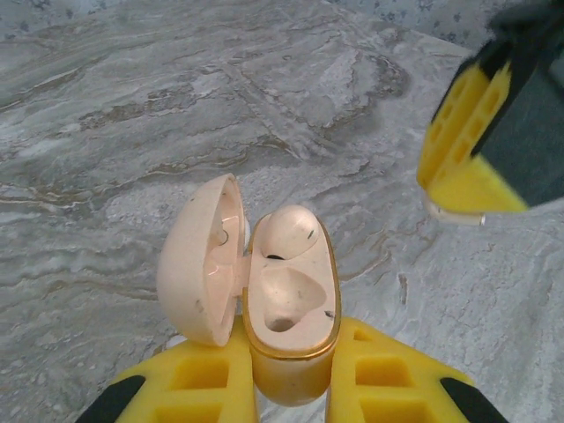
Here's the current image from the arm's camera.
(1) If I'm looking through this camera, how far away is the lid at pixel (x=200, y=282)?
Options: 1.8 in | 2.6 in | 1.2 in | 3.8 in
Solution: 2.6 in
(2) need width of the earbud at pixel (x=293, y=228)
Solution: 0.5 in
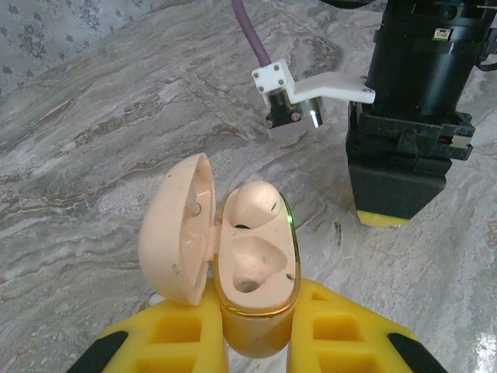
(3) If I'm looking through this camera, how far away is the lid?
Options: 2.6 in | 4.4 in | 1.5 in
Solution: 2.6 in
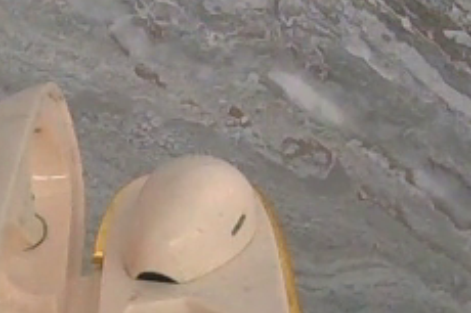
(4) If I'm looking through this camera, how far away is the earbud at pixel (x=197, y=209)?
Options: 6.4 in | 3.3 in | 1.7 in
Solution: 3.3 in
